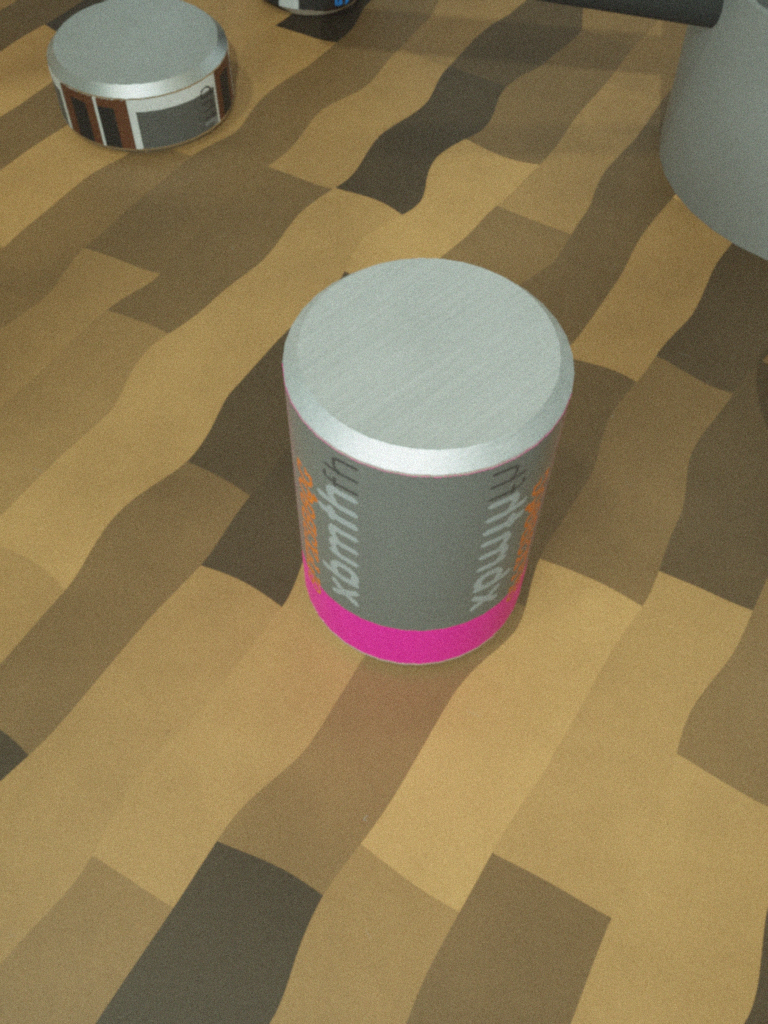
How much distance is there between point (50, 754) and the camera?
294 millimetres

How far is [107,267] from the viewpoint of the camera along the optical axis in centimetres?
41.7

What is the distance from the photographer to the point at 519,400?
232mm

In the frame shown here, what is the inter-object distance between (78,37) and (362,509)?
1.111 ft

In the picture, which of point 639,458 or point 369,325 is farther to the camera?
point 639,458

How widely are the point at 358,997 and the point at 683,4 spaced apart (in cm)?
37.3

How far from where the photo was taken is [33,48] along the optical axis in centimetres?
51.3

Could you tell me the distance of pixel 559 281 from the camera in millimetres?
416

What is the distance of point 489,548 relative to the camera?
10.21 inches

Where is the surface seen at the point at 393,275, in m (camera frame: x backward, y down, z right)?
(-0.257, -0.063, 0.003)

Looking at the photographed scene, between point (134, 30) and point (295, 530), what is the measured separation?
0.28 m

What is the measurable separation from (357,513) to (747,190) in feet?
0.88

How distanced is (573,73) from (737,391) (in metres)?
0.23

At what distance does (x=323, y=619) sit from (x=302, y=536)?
0.04 metres

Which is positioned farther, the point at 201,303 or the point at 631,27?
the point at 631,27

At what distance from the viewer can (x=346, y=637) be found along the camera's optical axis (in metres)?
0.31

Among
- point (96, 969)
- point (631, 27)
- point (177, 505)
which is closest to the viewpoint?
point (96, 969)

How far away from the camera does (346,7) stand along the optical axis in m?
0.54

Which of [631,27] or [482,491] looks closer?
[482,491]

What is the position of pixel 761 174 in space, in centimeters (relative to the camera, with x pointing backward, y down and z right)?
(-40.1, -14.0, 15.7)

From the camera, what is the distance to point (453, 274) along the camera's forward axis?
10.12 inches

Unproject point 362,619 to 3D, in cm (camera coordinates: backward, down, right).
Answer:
(-29.1, 3.2, -0.7)

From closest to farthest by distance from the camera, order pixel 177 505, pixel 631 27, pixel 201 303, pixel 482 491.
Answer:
pixel 482 491 < pixel 177 505 < pixel 201 303 < pixel 631 27
